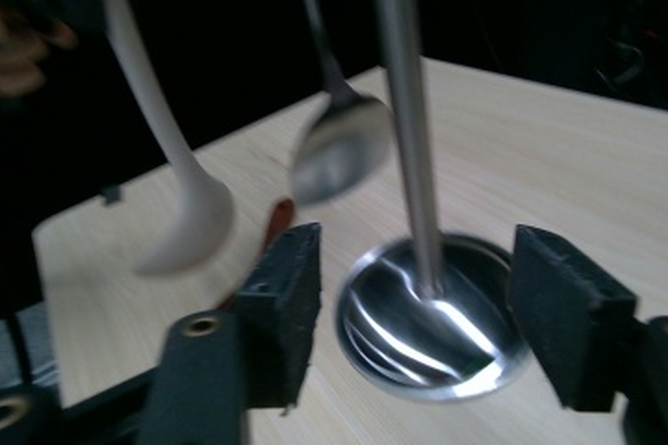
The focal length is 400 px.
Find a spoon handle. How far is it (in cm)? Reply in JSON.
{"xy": [398, 58], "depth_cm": 17.6}
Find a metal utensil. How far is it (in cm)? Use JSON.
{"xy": [346, 143], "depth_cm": 24.8}
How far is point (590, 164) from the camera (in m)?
0.391
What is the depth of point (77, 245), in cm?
42.6
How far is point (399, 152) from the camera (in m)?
0.213
